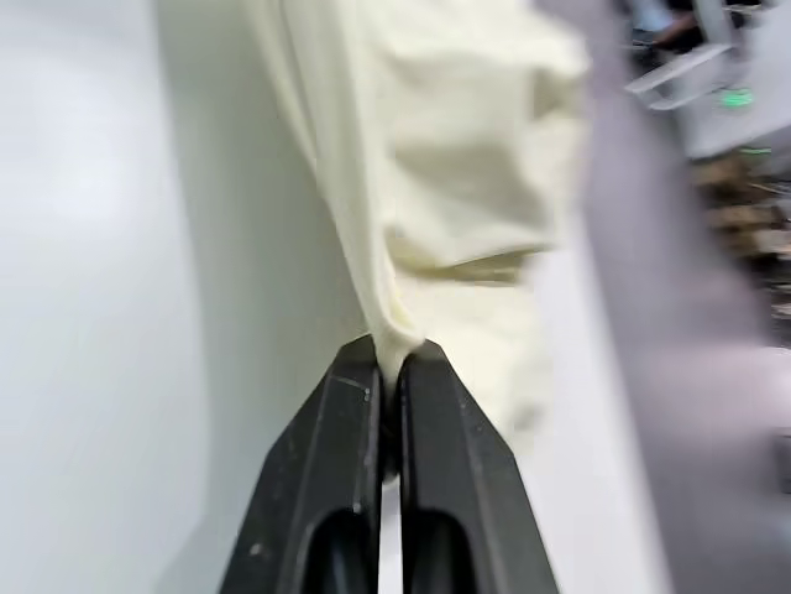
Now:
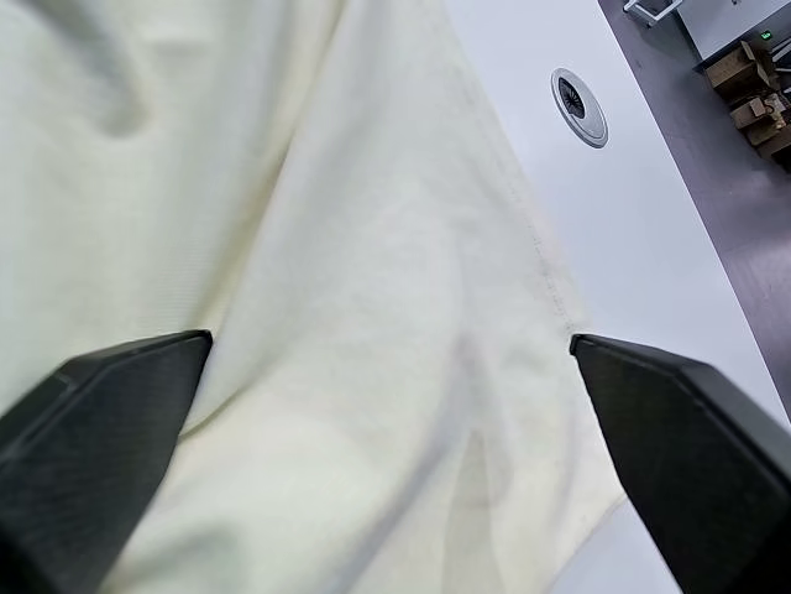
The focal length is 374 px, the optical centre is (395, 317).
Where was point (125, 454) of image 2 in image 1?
on the gripper
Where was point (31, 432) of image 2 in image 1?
on the gripper
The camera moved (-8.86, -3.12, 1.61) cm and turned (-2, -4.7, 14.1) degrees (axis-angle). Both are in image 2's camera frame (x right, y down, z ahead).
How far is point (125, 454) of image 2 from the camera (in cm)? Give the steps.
Same point in image 1: it moves with the camera, so can't triangulate
Estimated depth: about 6.6 cm
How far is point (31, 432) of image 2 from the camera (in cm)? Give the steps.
Same point in image 1: it moves with the camera, so can't triangulate
Estimated depth: about 4.8 cm
